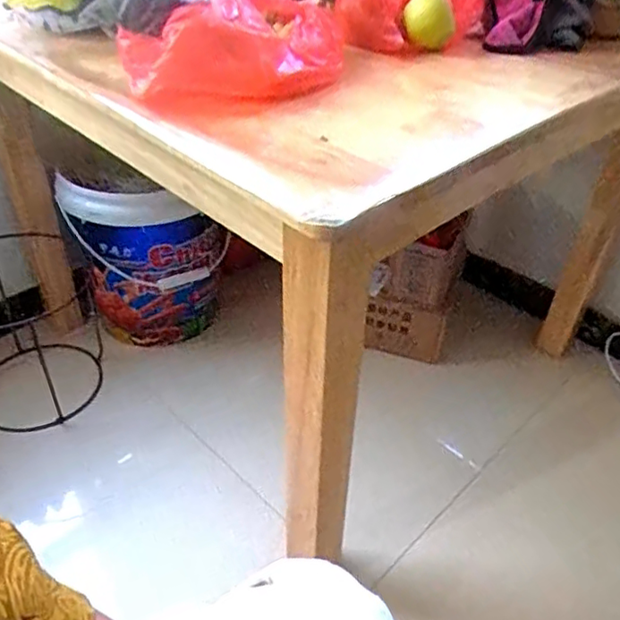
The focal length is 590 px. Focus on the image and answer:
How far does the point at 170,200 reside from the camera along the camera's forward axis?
3.582ft

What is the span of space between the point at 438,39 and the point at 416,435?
25.79 inches

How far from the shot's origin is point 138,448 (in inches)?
57.45

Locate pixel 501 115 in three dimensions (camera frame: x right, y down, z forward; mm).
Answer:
(194, -197, 591)

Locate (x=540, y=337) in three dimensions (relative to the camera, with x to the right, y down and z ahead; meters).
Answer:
(0.523, 0.063, 1.328)

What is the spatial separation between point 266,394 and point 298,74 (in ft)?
3.16

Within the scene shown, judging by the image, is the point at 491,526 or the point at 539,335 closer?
the point at 491,526

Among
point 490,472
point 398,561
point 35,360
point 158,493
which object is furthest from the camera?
point 158,493

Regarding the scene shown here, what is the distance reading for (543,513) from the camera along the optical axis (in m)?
1.01

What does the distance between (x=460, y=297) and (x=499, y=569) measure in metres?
0.56

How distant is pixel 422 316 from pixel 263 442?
540mm

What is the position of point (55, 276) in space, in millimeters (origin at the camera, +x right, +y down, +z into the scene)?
(-509, -66, 1180)

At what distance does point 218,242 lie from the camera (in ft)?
3.88

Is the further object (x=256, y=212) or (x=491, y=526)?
(x=491, y=526)

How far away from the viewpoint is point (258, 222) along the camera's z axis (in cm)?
54.0

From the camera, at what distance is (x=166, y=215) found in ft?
3.70

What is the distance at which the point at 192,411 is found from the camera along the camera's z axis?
142.6 centimetres

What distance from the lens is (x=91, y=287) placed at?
3.835ft

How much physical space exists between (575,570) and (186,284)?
34.02 inches

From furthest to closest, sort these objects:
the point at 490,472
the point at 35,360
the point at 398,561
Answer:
the point at 35,360 → the point at 490,472 → the point at 398,561

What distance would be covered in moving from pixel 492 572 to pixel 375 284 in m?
0.57

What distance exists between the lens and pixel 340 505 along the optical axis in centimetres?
77.7
